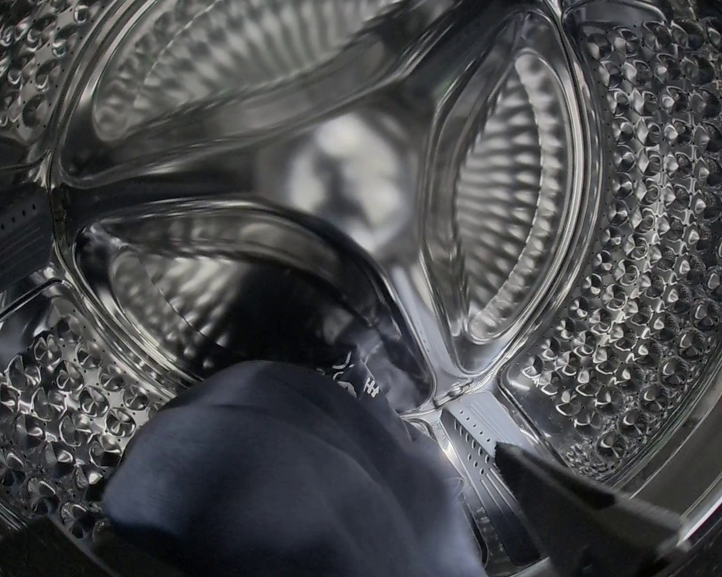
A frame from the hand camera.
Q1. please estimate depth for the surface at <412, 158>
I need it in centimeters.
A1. 15.8

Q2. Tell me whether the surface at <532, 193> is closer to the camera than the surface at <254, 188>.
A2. No.

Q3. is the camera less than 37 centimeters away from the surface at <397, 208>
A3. Yes.

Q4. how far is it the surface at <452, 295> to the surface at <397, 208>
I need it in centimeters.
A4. 9.4

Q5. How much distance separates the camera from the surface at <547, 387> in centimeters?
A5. 20.4

